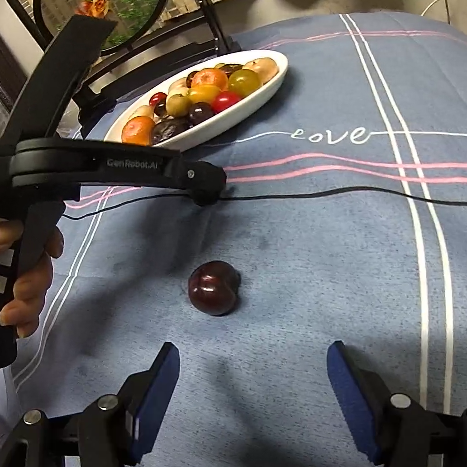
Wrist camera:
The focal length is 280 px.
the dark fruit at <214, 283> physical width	3 cm
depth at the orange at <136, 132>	27 cm
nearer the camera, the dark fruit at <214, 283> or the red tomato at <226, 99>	the dark fruit
